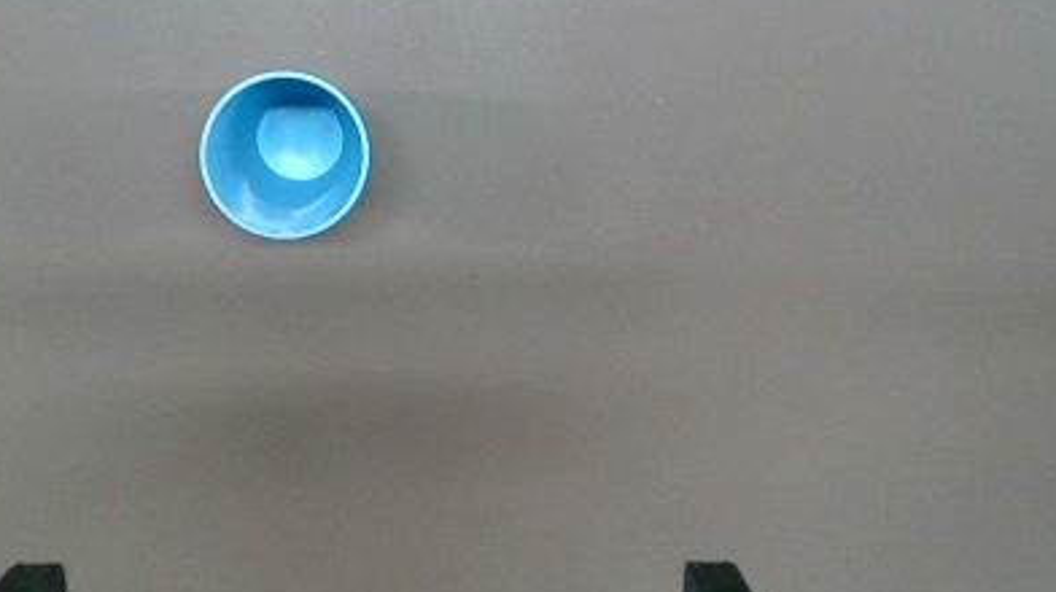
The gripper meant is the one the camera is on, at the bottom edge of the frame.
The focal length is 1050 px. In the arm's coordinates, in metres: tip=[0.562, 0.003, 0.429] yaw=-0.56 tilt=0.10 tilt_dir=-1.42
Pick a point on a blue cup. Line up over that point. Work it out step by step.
Blue cup: pixel (284, 154)
Going straight down, the gripper lands at: (378, 178)
Gap right in the picture ≈ -0.053 m
Gap up in the picture ≈ 0.015 m
Picture right, in the arm's axes = (cos(yaw), sin(yaw)) = (cos(-0.56), sin(-0.56)) = (0.847, -0.531)
Picture up, in the arm's axes = (-sin(yaw), cos(yaw)) = (0.531, 0.847)
Move = gap right × picture right + gap up × picture up = -0.053 × (0.847, -0.531) + 0.015 × (0.531, 0.847) = (-0.037, 0.041) m
New position = tip + move = (0.562, 0.003) + (-0.037, 0.041) = (0.525, 0.044) m
Distance to move = √((-0.037)² + 0.041²) = 0.055 m
Lined up already (within 0.02 m)? 0.055 ≥ 0.02, so no
